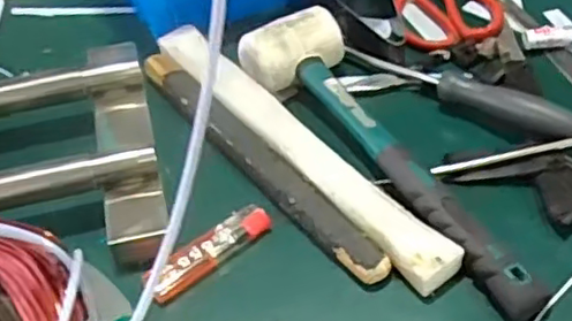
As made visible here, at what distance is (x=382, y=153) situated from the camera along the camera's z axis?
47.1cm

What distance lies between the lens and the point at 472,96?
0.503 metres

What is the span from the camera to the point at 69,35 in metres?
0.639

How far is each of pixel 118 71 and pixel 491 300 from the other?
304mm

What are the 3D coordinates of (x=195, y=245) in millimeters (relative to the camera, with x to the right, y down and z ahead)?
(-56, 53, 446)

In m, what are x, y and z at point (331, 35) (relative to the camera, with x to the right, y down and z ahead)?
(0.034, -0.092, 0.537)

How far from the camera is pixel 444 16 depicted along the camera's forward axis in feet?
1.931

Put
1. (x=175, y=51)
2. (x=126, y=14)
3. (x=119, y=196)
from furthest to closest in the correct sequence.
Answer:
(x=126, y=14)
(x=175, y=51)
(x=119, y=196)

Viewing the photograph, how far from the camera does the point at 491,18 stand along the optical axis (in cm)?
58.2

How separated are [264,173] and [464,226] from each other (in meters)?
0.137

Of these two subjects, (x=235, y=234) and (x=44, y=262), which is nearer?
(x=44, y=262)

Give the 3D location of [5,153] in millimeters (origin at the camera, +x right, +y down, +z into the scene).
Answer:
(-211, -5, 557)

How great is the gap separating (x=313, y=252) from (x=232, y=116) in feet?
0.394

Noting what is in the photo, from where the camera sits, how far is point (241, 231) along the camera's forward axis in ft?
1.511

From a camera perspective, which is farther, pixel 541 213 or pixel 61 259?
pixel 541 213

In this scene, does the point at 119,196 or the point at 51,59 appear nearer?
the point at 119,196

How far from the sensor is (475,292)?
419mm

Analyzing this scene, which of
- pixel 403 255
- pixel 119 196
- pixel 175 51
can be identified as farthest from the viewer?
pixel 175 51

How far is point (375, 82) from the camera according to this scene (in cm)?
55.2

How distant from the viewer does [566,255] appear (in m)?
0.435

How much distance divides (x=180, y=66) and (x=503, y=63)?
24.5 cm

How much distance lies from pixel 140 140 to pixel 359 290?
18.2 centimetres

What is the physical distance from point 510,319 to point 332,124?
192 millimetres
